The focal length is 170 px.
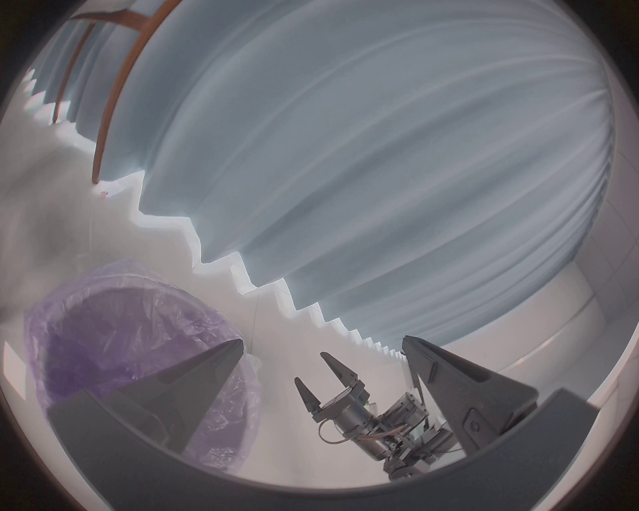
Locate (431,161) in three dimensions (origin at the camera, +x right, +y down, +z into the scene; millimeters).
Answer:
(239, -200, 296)

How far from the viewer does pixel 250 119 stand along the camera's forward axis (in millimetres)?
267

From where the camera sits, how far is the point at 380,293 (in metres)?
0.66

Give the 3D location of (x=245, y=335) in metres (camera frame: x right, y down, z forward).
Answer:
(-0.210, 0.229, 0.447)

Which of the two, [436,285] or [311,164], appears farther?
[436,285]

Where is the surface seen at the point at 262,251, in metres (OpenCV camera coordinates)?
(-0.164, -0.012, 0.490)

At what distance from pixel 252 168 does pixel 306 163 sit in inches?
5.10

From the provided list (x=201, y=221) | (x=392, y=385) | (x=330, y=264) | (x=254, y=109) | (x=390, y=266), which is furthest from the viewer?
(x=392, y=385)

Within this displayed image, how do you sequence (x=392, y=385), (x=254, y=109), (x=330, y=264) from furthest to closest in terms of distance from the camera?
(x=392, y=385)
(x=330, y=264)
(x=254, y=109)

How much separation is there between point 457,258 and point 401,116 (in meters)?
0.51

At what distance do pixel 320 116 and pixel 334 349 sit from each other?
0.87 meters

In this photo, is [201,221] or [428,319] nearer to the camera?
[201,221]

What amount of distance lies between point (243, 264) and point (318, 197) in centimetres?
32.8

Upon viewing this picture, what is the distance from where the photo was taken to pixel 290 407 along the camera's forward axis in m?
0.41

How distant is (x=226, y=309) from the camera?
1.433 ft

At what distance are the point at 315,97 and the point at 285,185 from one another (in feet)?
0.61

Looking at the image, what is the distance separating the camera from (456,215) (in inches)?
15.87

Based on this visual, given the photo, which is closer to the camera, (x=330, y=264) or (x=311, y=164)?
(x=311, y=164)

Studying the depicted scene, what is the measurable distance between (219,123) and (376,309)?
86.8 cm

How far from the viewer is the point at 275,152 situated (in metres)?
0.29

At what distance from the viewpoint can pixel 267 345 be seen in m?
0.49

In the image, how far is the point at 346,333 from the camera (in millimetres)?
940

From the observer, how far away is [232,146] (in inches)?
12.11
